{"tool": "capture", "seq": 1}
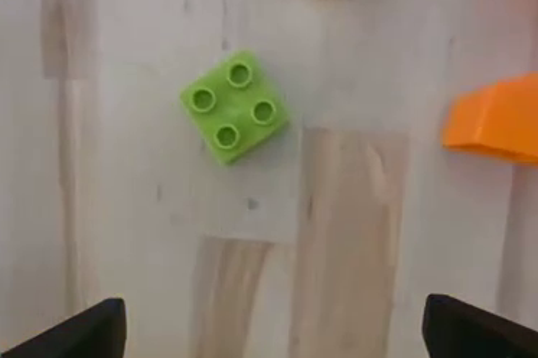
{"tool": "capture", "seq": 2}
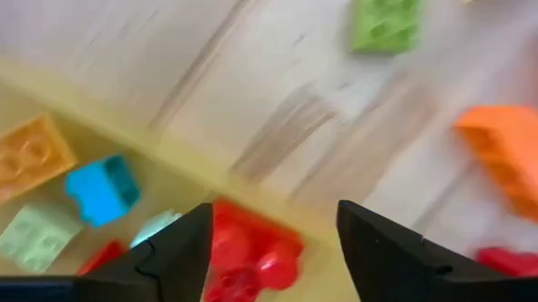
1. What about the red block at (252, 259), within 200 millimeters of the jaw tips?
Yes.
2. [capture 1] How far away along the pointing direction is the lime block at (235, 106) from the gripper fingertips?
82 millimeters.
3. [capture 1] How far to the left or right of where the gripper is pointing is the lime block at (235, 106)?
Left by 10 millimeters.
